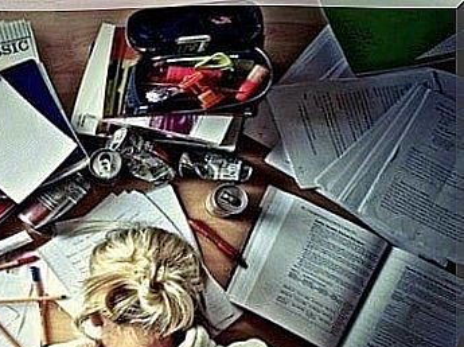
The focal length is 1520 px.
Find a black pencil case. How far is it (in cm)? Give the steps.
Position in the image: (192, 47)
Endpoints: (136, 65), (266, 54)
Apparent size = sqrt((266 - 136)^2 + (65 - 54)^2) = 130 px
Physical size ≈ 20.9 cm
Distance from the camera = focal length * physical size / apparent size = 1520 * 20.9 / 130 = 244.4 cm
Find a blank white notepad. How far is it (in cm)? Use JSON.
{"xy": [6, 137], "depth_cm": 240.2}
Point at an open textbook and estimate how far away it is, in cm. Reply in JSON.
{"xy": [350, 292], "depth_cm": 241.8}
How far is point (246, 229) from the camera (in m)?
2.400
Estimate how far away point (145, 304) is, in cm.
235.6
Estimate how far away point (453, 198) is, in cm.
245.9
